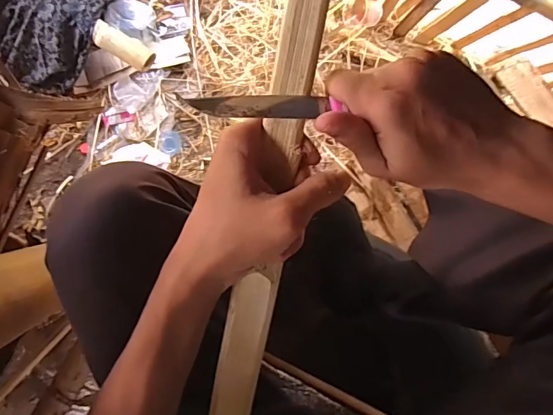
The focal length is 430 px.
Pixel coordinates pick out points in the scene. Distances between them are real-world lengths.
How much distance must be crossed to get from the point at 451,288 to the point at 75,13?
38.78 inches

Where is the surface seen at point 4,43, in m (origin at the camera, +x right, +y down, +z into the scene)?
(-0.720, -0.430, 0.981)

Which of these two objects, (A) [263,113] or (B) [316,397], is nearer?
(A) [263,113]

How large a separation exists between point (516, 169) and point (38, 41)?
3.679 ft

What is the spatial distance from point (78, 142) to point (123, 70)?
0.789 ft

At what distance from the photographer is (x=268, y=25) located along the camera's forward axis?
1.105 metres

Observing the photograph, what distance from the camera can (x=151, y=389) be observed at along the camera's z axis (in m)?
0.278

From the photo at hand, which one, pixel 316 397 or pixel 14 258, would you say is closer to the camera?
pixel 14 258

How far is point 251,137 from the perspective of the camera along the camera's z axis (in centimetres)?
25.9

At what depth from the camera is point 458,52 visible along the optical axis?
1229 millimetres

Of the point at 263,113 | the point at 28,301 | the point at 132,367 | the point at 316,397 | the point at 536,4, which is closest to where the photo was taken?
the point at 263,113

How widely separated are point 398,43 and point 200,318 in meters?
1.155

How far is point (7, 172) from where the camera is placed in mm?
410

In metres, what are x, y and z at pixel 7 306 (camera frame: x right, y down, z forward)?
(-0.228, 0.083, 0.345)

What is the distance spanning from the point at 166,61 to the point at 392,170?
103.9 centimetres

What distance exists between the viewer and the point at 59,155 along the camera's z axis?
1109 mm

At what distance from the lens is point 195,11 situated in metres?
1.207

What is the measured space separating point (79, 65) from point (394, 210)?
0.868 meters

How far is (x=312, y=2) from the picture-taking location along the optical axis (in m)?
0.243

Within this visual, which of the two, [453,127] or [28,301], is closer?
[453,127]

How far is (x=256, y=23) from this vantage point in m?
1.109

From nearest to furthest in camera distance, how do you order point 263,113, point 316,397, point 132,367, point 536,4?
point 263,113
point 132,367
point 316,397
point 536,4

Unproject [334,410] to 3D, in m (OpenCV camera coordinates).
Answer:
(0.062, 0.241, 0.590)
